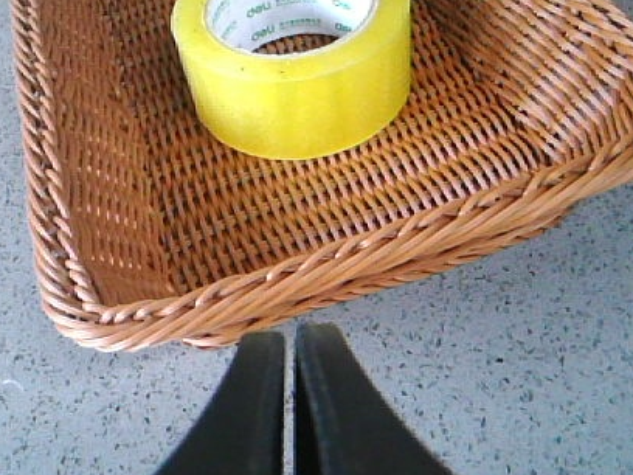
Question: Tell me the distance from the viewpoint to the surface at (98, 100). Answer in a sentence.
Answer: The surface at (98, 100) appears at a camera distance of 36.3 centimeters.

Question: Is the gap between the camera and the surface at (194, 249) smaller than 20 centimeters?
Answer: No.

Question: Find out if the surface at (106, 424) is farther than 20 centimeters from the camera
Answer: Yes.

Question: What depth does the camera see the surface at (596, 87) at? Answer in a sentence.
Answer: The distance between the lens and the surface at (596, 87) is 30.8 centimeters.

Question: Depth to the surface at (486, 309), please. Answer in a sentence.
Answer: The camera's distance to the surface at (486, 309) comes out to 30.8 centimeters.

